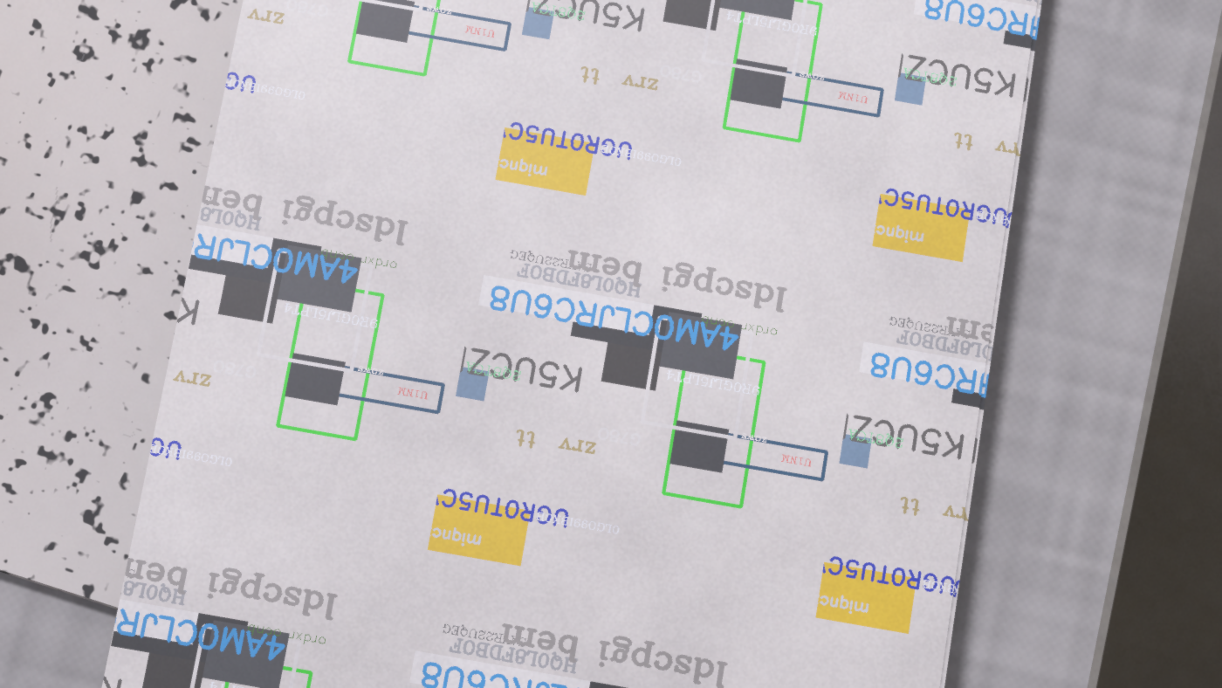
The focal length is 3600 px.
Has the point at (409, 120) got more than 40 cm of space between it and the camera? Answer: yep
What's the 3D distance the point at (872, 112) to the point at (710, 79)? Use cm. Answer: 3.2
Camera distance of the point at (553, 349)? Use cm. Answer: 67.8
What's the camera depth reading for the point at (710, 79)? Use cm. Answer: 69.4
